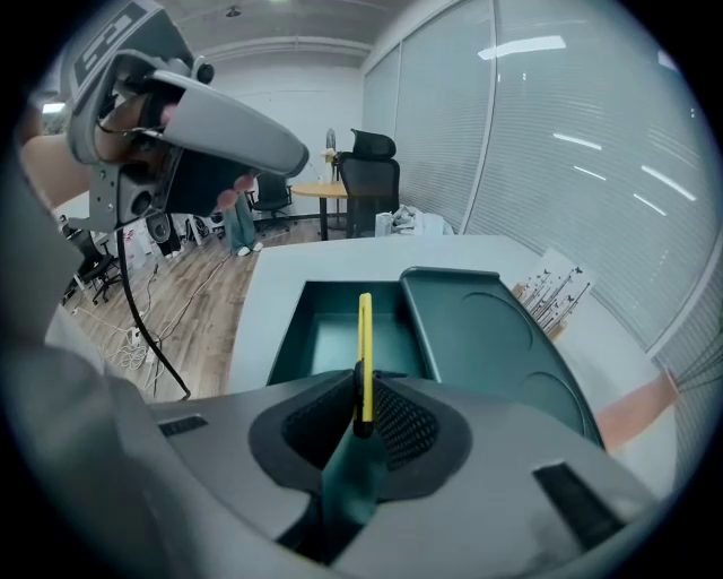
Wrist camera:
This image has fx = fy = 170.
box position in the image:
(293, 338)
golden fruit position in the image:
not visible
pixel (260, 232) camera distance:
2468 mm
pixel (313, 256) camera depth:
359 mm
